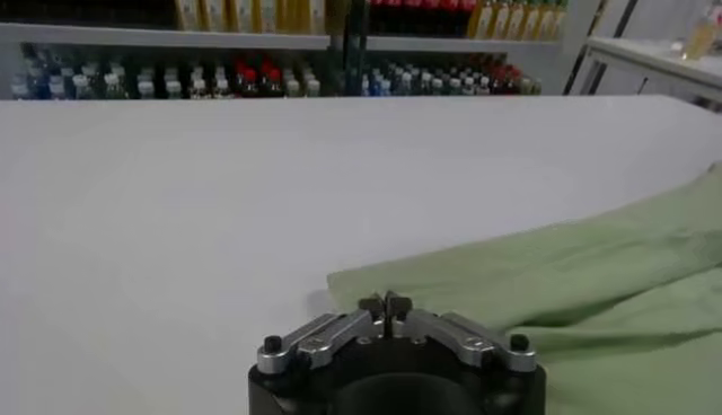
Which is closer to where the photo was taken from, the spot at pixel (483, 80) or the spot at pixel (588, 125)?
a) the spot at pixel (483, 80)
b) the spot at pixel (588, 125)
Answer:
b
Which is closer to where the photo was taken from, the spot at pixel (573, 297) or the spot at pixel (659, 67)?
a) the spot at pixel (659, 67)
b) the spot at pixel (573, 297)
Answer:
b
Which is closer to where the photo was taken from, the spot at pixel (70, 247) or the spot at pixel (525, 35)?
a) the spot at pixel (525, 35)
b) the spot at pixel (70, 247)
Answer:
b
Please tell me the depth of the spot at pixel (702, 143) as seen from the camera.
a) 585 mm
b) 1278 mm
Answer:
a
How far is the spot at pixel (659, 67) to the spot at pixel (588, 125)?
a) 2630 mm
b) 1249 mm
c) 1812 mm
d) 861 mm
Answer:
d
